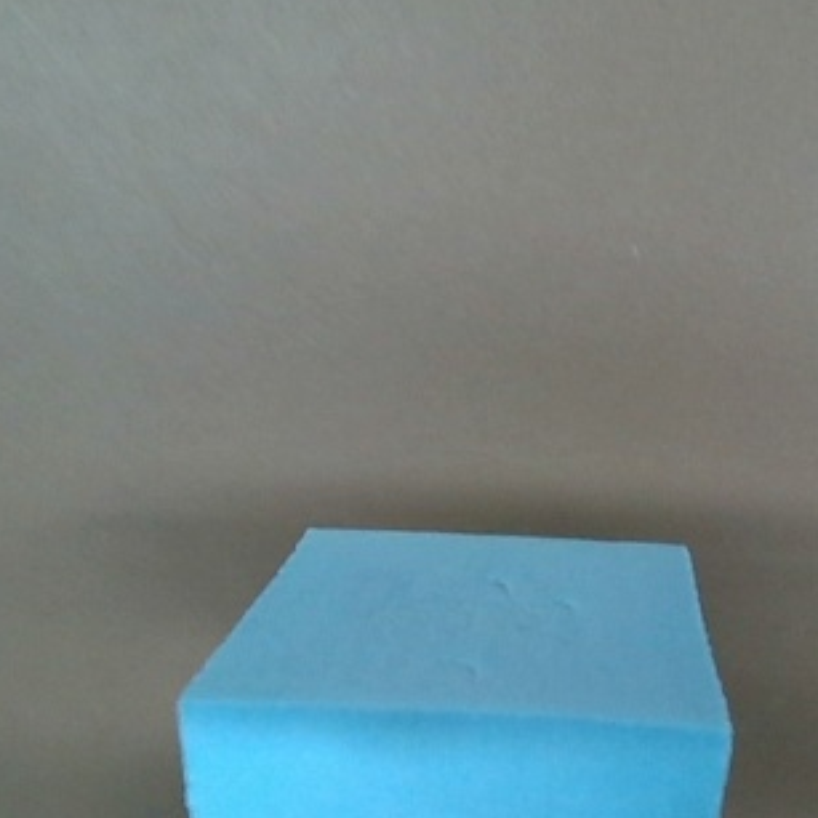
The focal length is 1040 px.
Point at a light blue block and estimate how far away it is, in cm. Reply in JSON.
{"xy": [456, 739], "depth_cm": 11.2}
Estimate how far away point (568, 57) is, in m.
0.217
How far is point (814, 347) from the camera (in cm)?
23.8
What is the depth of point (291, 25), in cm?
20.7
